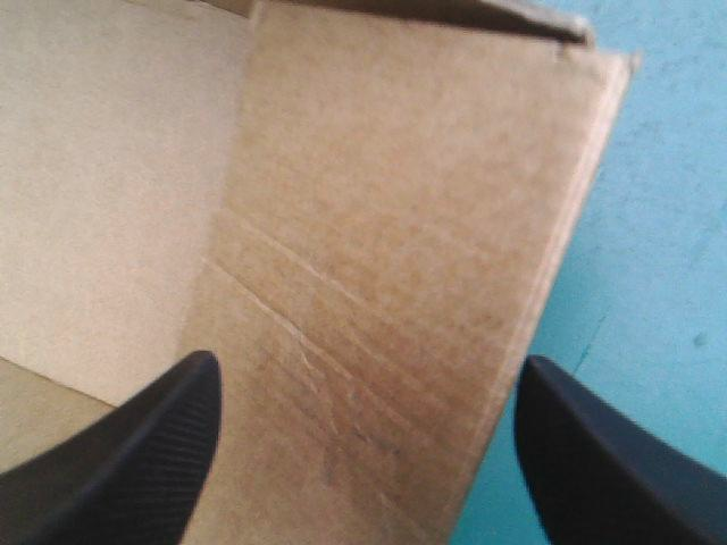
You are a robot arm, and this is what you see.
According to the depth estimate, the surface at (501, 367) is 10.9cm from the camera.
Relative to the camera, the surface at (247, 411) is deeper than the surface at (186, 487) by 5.3cm.
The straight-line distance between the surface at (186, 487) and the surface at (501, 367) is 6.3cm.
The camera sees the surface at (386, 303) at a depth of 12.7cm.
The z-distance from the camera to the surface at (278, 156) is 15.3cm.
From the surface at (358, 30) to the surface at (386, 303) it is 6.6cm.
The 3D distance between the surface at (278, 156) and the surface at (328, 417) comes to 7.0cm.
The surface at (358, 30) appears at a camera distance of 13.5cm.
